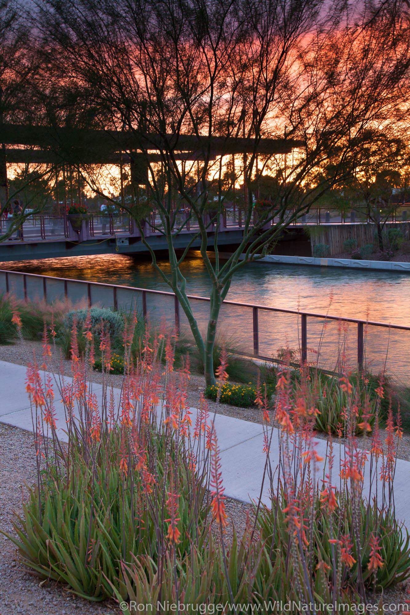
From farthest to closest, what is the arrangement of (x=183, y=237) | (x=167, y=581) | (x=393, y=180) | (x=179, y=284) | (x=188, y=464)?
1. (x=183, y=237)
2. (x=179, y=284)
3. (x=393, y=180)
4. (x=188, y=464)
5. (x=167, y=581)

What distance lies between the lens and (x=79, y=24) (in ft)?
29.4

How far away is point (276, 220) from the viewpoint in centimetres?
4097

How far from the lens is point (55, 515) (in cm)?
412

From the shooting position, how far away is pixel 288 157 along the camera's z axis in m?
9.61

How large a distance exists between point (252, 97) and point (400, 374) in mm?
4847

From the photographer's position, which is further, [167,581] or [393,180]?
[393,180]

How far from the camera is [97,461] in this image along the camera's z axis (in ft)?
14.8

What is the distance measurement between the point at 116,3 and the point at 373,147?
4431 millimetres

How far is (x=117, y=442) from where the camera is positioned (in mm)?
4555

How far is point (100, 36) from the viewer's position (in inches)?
348

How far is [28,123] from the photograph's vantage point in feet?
41.9

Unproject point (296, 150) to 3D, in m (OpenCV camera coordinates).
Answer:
(1.48, -2.55, 9.39)

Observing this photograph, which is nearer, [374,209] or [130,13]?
[130,13]

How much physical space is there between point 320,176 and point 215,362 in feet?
12.4

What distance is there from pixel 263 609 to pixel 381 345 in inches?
271

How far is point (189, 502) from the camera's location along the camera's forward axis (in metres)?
3.96

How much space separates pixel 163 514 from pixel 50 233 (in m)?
32.2

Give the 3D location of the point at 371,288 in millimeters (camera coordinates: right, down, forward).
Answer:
(8146, -943, 28438)

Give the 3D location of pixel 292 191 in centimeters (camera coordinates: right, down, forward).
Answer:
(143, -191, 953)

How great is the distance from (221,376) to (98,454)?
1907mm

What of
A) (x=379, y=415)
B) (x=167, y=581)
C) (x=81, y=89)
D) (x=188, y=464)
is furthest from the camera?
(x=81, y=89)

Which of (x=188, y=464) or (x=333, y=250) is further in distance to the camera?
(x=333, y=250)
